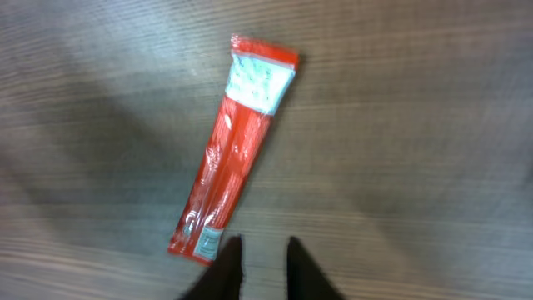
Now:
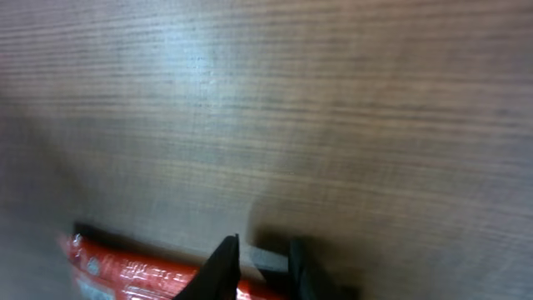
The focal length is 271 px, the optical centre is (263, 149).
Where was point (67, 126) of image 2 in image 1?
[146, 96]
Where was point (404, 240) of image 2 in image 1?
[401, 128]
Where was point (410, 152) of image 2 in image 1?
[399, 71]
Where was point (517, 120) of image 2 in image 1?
[460, 40]
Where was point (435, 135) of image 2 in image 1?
[413, 58]
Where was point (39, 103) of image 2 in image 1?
[119, 83]
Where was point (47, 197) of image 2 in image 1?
[134, 154]
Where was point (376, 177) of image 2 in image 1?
[379, 91]
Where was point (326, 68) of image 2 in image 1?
[340, 25]
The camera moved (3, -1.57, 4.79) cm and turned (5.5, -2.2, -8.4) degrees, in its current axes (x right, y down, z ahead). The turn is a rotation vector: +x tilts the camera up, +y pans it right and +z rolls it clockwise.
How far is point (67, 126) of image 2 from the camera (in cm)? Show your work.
In image 1: (146, 96)
Lens distortion: small
With the camera's turn undone = (146, 96) rotated by (-5.5, 2.2, 8.4) degrees = (167, 108)
Parallax in x = 167 - 67 = 100 px
Pixels from centre = 167 - 263 = -96 px
Depth = (focal length * move right - pixels from centre * move ahead) / parallax = (271 * 3 - (-96) * 4.79) / 100 = (813 - (-459.84)) / 100 = 1272.84 / 100 = 12.7 cm
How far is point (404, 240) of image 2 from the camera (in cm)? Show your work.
In image 1: (401, 128)
Lens distortion: small
With the camera's turn undone = (401, 128) rotated by (-5.5, 2.2, 8.4) degrees = (414, 175)
Parallax in y = 175 - 240 = -65 px
Pixels from centre = 175 - 149 = 26 px
Depth = (focal length * move down - pixels from centre * move ahead) / parallax = (271 * (-1.57) - 26 * 4.79) / (-65) = (-425.47 - 124.54) / (-65) = -550.01 / (-65) = 8.5 cm
